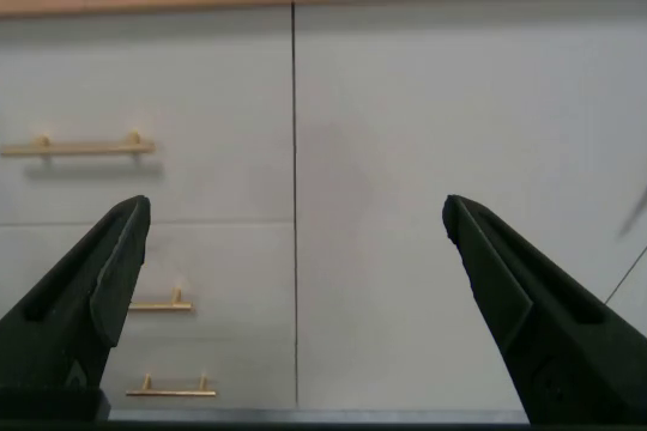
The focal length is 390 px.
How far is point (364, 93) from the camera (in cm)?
34.2
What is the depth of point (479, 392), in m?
0.726
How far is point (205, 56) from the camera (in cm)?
32.4
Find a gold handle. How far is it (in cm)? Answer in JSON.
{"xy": [132, 145], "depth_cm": 37.3}
